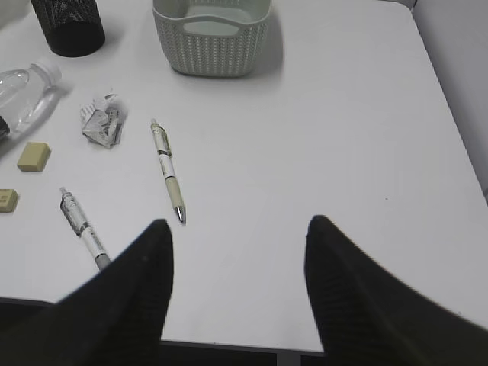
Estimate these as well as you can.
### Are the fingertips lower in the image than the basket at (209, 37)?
yes

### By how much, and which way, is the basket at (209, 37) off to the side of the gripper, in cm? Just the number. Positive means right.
-3.2

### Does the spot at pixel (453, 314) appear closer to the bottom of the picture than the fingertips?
yes

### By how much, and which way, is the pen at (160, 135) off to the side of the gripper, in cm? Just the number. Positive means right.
-8.9

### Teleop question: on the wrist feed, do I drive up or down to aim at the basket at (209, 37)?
up

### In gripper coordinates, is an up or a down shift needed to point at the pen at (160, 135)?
down

